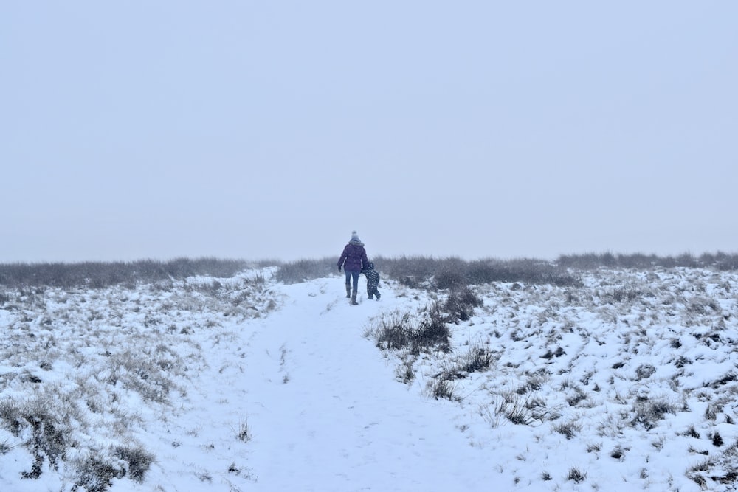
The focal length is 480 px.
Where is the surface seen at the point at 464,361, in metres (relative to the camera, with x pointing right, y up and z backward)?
(1.94, -2.35, -9.75)

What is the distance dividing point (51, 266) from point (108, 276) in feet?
18.2

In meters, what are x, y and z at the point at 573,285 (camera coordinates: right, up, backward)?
(7.67, -1.50, -18.06)

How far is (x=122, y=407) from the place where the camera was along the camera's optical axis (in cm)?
717

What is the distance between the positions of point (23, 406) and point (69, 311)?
10.0 meters

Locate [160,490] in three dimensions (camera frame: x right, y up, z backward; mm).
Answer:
(-2298, -2692, -5293)

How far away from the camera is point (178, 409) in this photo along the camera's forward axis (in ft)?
26.6

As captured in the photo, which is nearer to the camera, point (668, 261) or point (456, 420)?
point (456, 420)

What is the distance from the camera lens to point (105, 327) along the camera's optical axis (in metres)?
12.8

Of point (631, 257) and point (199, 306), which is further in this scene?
point (631, 257)

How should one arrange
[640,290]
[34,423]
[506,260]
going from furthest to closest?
[506,260] > [640,290] > [34,423]

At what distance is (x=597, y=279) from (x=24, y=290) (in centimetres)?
2197

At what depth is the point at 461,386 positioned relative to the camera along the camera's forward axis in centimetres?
859

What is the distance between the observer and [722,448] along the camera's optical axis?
4.98 metres

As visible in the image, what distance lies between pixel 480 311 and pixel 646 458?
8064 mm

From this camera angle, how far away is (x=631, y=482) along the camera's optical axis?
16.4 feet

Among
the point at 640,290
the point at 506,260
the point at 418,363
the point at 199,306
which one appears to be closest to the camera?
the point at 418,363

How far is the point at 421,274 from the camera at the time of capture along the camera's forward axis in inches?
832

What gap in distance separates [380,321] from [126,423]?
751 cm

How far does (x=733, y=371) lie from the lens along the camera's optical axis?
6.58 m

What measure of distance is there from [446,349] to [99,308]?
36.1 feet

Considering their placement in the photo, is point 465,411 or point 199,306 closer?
point 465,411

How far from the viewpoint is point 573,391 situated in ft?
24.6
